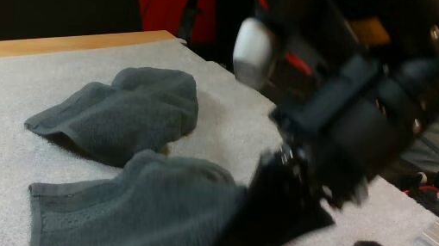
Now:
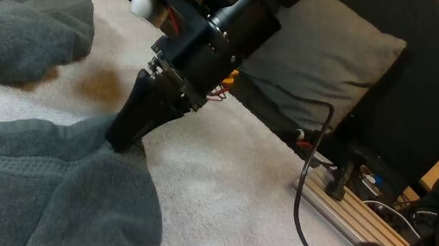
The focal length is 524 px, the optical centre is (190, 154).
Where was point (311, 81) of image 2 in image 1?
hidden
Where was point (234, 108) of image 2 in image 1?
hidden
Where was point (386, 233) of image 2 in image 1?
out of view
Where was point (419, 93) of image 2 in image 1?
out of view
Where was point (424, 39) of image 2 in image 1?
out of view
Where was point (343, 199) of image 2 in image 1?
out of view
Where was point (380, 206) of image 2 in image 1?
out of view
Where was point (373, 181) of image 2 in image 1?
out of view
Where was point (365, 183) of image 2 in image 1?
out of view
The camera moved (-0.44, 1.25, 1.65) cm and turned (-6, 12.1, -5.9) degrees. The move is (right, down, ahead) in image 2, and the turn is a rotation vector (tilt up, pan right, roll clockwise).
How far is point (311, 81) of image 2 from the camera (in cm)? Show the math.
Same point in image 1: hidden, so can't triangulate
Depth: about 126.0 cm
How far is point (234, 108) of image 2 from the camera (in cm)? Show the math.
Same point in image 1: hidden, so can't triangulate
Depth: about 71.7 cm
